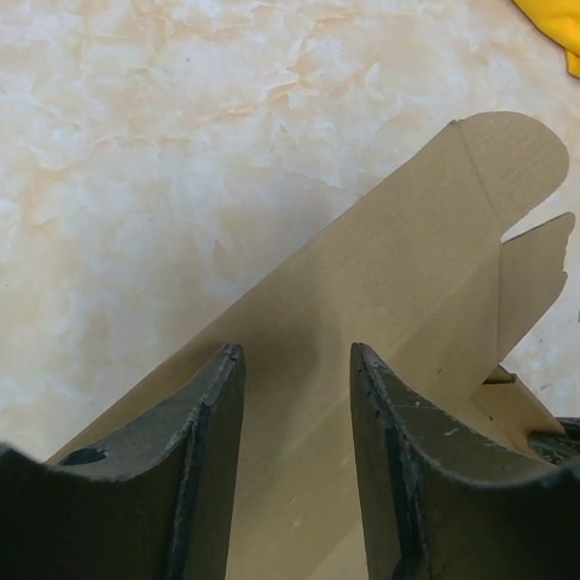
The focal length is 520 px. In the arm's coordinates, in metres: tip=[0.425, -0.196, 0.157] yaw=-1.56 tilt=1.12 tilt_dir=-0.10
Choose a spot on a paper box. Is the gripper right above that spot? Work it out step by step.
Paper box: pixel (406, 283)
Where the gripper would land: (289, 361)
Offset right in the image ≈ 0.041 m
Offset up in the image ≈ 0.027 m
Image right, in the arm's axes = (cos(yaw), sin(yaw)) = (cos(-1.56), sin(-1.56)) = (0.011, -1.000)
Image up, in the arm's axes = (-sin(yaw), cos(yaw)) = (1.000, 0.011)
Move = offset right × image right + offset up × image up = 0.041 × (0.011, -1.000) + 0.027 × (1.000, 0.011) = (0.027, -0.041) m
Target = tip + move = (0.425, -0.196) + (0.027, -0.041) = (0.452, -0.237) m
Length of the move = √(0.027² + (-0.041)²) = 0.049 m
Lined up (within 0.02 m)? 0.049 ≥ 0.02, so no
